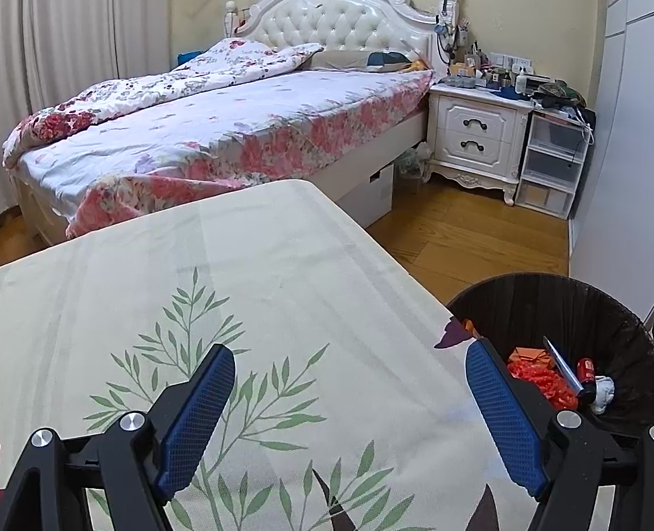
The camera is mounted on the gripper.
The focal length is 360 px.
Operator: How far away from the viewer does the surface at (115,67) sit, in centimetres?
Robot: Close to 218.7 cm.
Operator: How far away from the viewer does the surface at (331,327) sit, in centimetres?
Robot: Close to 24.6 cm.
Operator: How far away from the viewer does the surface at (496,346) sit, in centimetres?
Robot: Close to 39.1 cm.
